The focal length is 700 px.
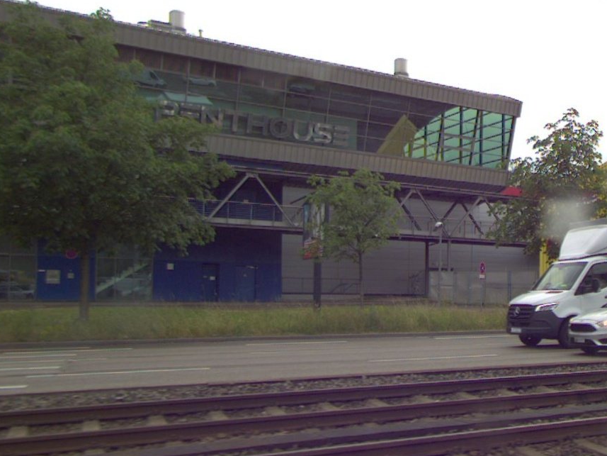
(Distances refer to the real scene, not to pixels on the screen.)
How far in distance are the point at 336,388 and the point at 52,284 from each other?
118 ft

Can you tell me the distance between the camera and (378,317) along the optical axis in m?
24.2

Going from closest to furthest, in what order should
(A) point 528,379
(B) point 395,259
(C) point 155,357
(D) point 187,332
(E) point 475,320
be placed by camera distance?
1. (A) point 528,379
2. (C) point 155,357
3. (D) point 187,332
4. (E) point 475,320
5. (B) point 395,259

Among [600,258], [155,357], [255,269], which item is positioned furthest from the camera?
[255,269]

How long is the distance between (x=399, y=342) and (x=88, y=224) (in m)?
12.1

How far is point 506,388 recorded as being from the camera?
800 cm

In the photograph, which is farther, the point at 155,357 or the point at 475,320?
the point at 475,320

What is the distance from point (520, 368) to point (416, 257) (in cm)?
4452

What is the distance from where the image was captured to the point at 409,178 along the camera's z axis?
1852 inches

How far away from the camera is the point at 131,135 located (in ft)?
74.6

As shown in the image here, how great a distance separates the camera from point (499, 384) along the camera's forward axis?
948 centimetres

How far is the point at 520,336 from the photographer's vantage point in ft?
60.1

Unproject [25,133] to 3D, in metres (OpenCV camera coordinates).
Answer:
(-7.43, -2.43, 21.17)

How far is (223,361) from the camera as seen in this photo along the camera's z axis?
525 inches

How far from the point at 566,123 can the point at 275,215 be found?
22.5 m

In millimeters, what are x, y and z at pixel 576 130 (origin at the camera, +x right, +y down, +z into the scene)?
(11836, -4186, 29147)

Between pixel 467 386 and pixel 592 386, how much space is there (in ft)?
5.72

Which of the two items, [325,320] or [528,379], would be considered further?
[325,320]

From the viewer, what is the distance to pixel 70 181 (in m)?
21.8

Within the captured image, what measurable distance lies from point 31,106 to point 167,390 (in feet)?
45.4

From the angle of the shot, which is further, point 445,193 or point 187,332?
point 445,193

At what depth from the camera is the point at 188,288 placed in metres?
44.7

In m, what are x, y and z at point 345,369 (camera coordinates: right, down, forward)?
(0.61, 1.96, 10.01)
